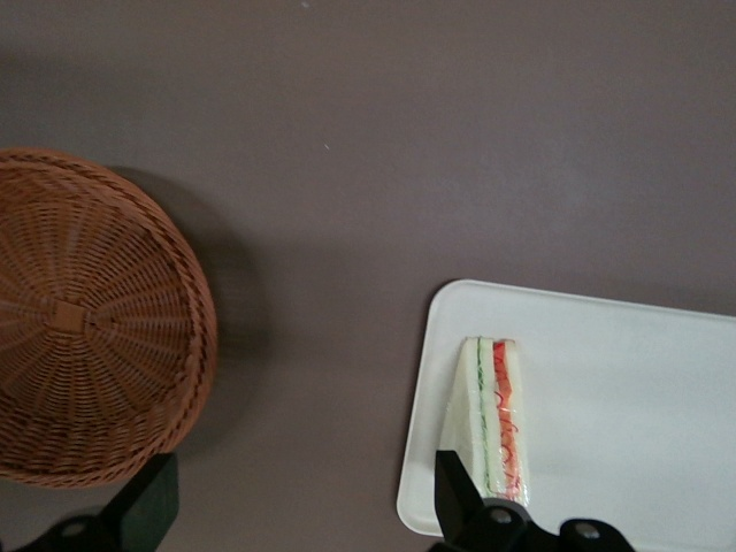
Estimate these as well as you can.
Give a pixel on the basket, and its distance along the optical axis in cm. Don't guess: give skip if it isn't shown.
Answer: 86,316, 40.7 centimetres
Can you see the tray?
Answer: Yes
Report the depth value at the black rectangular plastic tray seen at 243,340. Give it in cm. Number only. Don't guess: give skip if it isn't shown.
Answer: skip
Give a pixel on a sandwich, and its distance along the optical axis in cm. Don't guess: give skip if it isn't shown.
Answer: 495,420, 37.7 centimetres
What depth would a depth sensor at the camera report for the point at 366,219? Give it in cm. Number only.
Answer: 41.1
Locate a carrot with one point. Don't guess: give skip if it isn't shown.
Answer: skip
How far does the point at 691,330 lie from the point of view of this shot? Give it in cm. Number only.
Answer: 42.6
